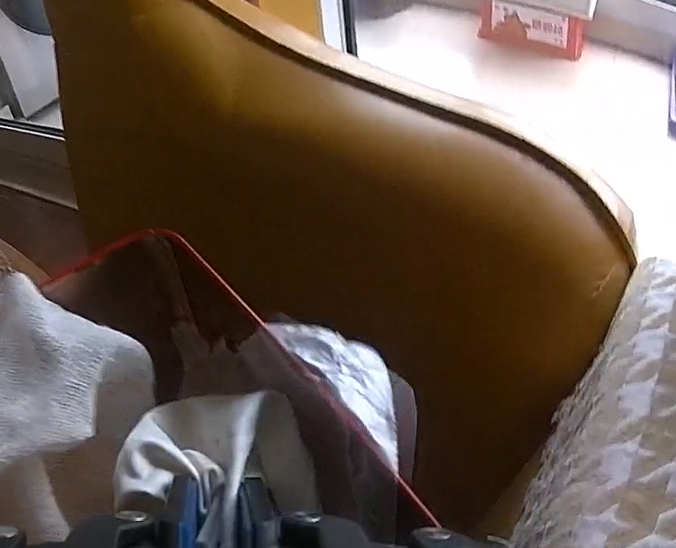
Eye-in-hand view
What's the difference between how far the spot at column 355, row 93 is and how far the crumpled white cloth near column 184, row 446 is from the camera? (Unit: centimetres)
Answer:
35 centimetres
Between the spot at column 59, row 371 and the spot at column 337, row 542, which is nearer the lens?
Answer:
The spot at column 337, row 542
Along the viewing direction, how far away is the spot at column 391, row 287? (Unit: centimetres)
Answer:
47 centimetres
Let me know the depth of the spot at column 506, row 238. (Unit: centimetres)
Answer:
43 centimetres
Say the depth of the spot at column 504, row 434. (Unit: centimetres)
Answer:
45 centimetres
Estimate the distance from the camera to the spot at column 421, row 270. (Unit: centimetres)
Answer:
45 centimetres
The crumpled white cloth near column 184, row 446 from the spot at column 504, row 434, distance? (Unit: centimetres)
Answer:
37 centimetres
